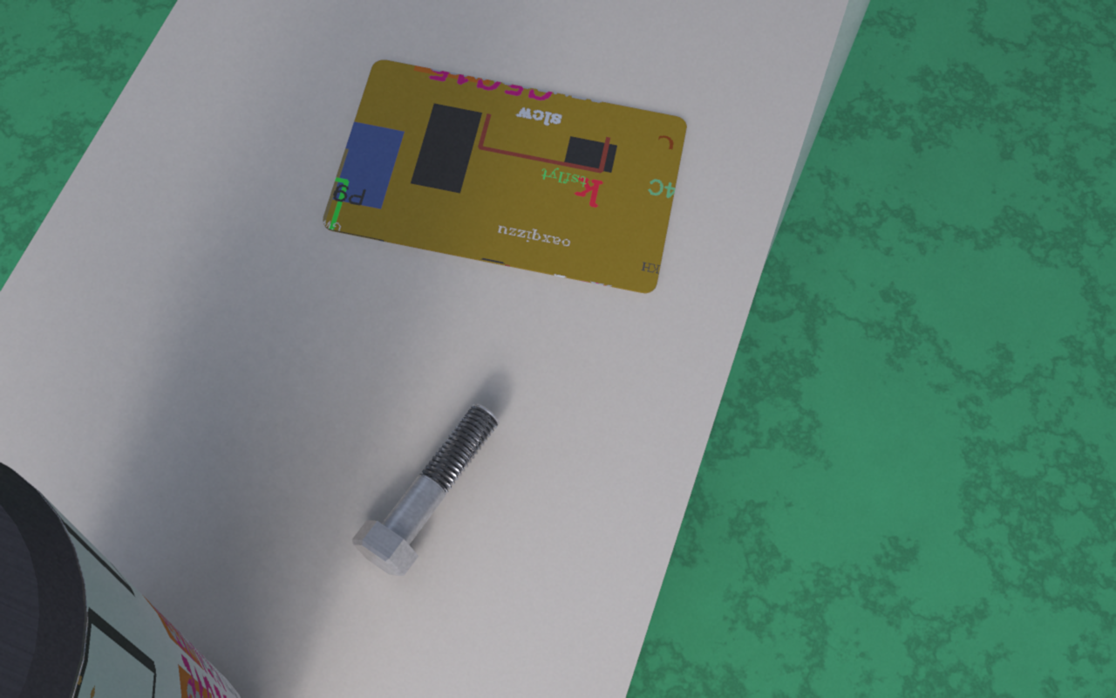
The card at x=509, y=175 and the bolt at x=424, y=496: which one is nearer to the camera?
the bolt
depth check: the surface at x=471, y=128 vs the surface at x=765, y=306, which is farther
the surface at x=765, y=306
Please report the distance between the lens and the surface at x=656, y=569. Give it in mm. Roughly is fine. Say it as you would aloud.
two hundred ninety-two millimetres
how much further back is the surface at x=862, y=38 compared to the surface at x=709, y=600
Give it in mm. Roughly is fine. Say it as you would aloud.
two hundred fourteen millimetres
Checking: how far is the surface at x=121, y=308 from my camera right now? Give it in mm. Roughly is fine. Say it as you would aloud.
three hundred thirteen millimetres
